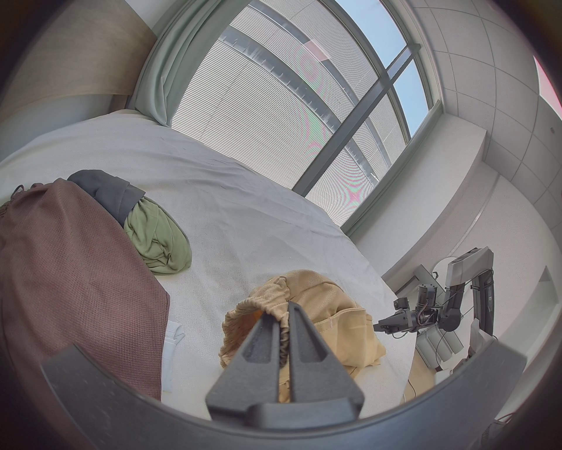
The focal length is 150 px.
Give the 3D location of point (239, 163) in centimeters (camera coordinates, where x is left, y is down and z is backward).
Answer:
(29.9, -44.6, -102.4)

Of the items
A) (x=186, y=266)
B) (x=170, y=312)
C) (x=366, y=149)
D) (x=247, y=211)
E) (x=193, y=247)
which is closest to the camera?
(x=170, y=312)

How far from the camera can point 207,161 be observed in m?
0.65

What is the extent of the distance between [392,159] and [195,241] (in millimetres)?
2482

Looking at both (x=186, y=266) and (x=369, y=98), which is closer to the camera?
(x=186, y=266)

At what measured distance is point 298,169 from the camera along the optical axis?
4.853 ft

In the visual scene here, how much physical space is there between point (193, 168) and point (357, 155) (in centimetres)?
165.1

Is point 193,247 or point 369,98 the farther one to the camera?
point 369,98

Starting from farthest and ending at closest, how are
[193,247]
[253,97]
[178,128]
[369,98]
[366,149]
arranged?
[366,149]
[369,98]
[253,97]
[178,128]
[193,247]

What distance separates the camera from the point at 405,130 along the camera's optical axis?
60.05 inches

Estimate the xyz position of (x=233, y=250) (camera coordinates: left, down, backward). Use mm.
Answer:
(105, 55, -326)

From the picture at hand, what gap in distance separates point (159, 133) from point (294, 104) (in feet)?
3.33

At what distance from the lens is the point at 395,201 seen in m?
1.77

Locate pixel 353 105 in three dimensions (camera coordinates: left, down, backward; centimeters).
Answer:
(-74.2, -122.0, -120.4)

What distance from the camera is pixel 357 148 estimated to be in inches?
56.74

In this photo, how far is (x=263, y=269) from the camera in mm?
337

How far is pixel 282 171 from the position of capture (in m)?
1.42

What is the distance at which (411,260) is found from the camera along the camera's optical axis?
185.0 cm

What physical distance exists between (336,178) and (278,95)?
1.02 m

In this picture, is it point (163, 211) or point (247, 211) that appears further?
point (247, 211)

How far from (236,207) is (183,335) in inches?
15.50

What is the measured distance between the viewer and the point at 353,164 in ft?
5.09

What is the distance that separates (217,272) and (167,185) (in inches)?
10.57
